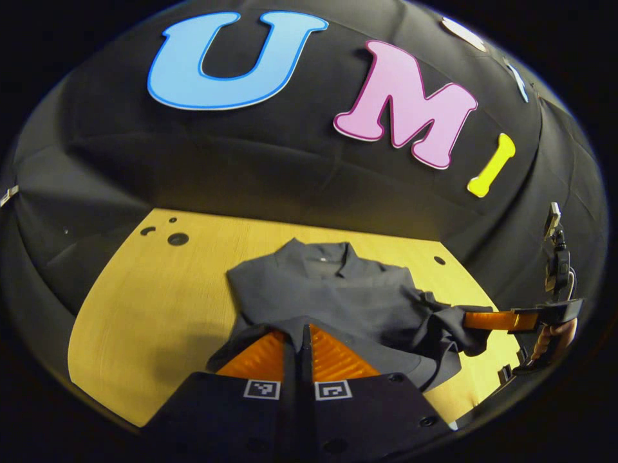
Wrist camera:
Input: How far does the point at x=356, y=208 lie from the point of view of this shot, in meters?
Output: 0.561 m, roughly.
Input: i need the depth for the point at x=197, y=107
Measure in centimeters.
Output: It's about 27.7 cm away.
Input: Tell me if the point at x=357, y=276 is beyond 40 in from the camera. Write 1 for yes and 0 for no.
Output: 0
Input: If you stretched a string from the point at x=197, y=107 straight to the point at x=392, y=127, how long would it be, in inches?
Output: That's roughly 15.5 in.
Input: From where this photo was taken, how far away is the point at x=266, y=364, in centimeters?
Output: About 8.1 cm from the camera.
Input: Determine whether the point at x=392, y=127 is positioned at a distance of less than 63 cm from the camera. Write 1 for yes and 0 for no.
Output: 1
